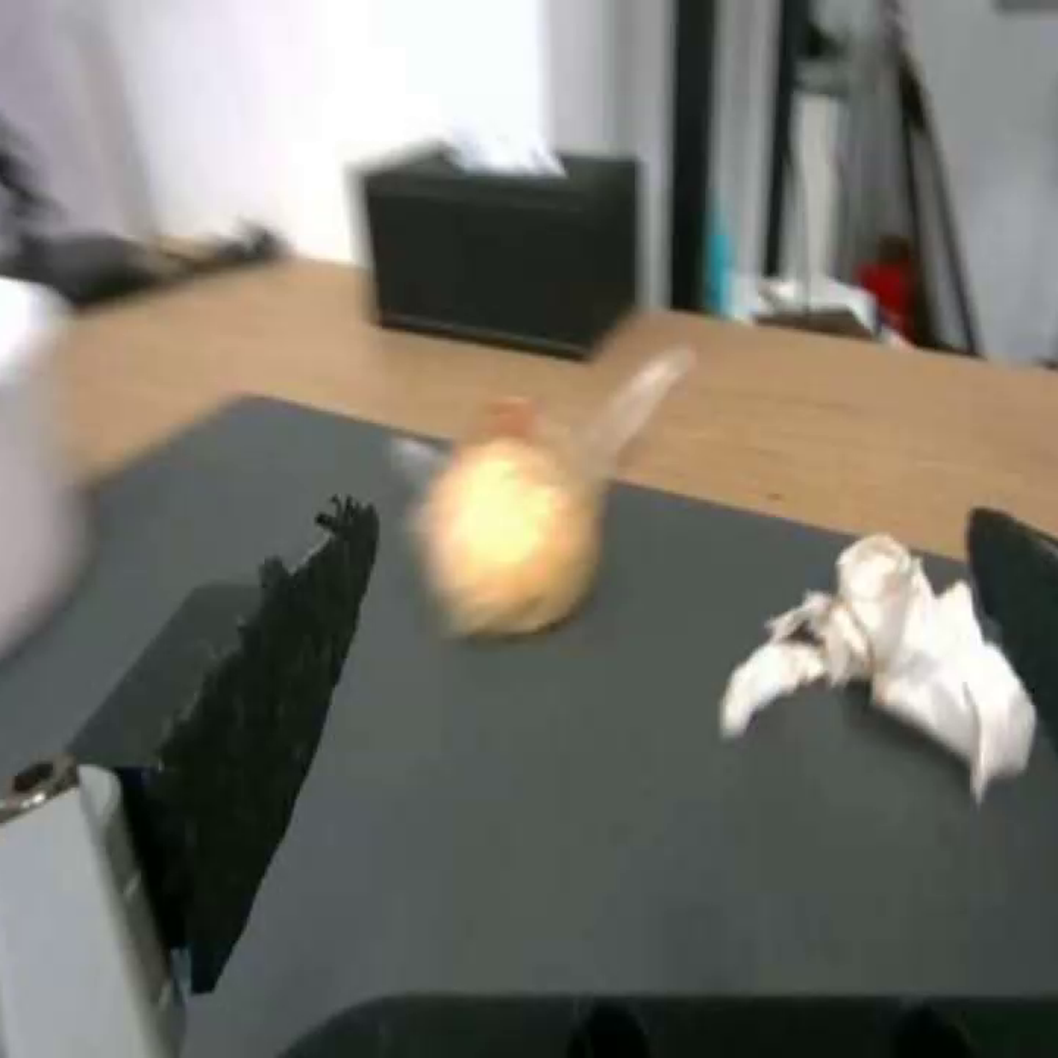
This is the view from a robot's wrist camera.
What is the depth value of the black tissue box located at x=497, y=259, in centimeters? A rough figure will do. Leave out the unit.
56

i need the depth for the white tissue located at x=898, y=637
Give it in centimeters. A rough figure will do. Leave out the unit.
27

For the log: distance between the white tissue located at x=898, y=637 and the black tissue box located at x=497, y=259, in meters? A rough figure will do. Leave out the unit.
0.40

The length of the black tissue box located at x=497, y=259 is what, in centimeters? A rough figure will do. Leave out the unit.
22

